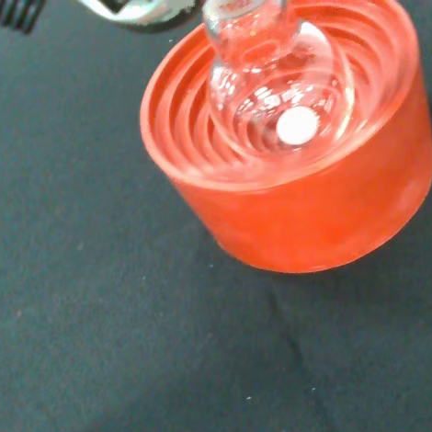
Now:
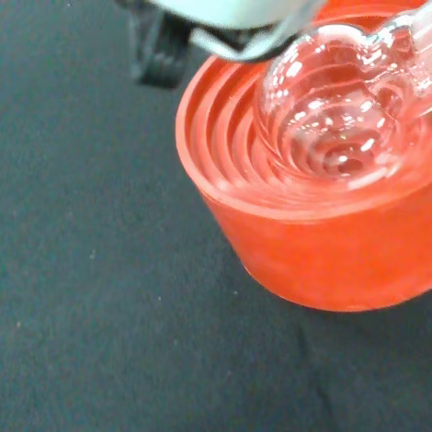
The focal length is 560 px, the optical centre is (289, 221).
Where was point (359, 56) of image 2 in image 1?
[298, 43]
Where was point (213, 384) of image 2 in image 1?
[197, 346]
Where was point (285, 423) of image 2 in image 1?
[261, 372]
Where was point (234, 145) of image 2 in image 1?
[196, 134]
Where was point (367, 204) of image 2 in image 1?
[309, 171]
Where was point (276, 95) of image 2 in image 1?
[227, 86]
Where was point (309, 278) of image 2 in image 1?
[271, 243]
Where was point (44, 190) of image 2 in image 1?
[31, 192]
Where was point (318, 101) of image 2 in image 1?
[264, 87]
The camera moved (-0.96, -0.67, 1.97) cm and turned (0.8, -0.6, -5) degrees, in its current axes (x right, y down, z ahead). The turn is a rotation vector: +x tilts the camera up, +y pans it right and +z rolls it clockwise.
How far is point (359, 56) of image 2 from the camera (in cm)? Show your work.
In image 1: (298, 43)
Lens distortion: small
Corrected for the turn = (298, 43) rotated by (-0.8, 0.6, 5) degrees = (319, 53)
Shift in x = 319 - 359 = -40 px
Pixels from centre = 319 - 289 = 30 px
Depth = (focal length * move right - pixels from centre * move ahead) / shift = (560 * (-0.96) - 30 * 1.97) / (-40) = (-537.6 - 59.1) / (-40) = -596.7 / (-40) = 14.9 cm
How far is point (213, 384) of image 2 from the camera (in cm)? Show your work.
In image 1: (197, 346)
Lens distortion: small
Corrected for the turn = (197, 346) rotated by (-0.8, 0.6, 5) degrees = (192, 346)
Shift in y = 346 - 384 = -38 px
Pixels from centre = 346 - 221 = 125 px
Depth = (focal length * move down - pixels from centre * move ahead) / shift = (560 * (-0.67) - 125 * 1.97) / (-38) = (-375.2 - 246.25) / (-38) = -621.45 / (-38) = 16.4 cm
